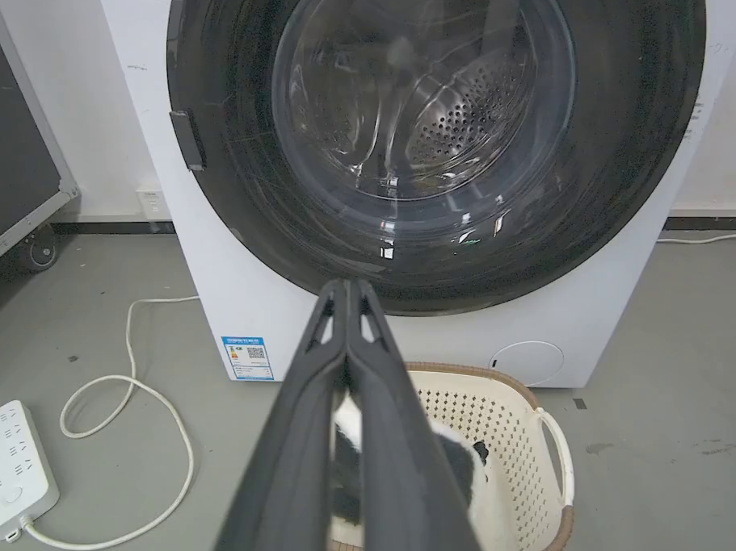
**How far is the spot at pixel 136,230 from me, looking through this camera (millimeters)?**
1192 millimeters

**In the actual world, the spot at pixel 152,473 is how far from the spot at pixel 679,64 (millimeters)?**
819 millimeters

**how far is the spot at pixel 685,256 from the spot at pixel 548,84 in real life
(in millimeters)**
857 millimeters

**Quick one: the spot at pixel 152,473 or the spot at pixel 548,84, which is farther out from the camera?**
the spot at pixel 152,473

**Depth-wise, the spot at pixel 447,216 or the spot at pixel 144,260: which comes first?**
the spot at pixel 447,216

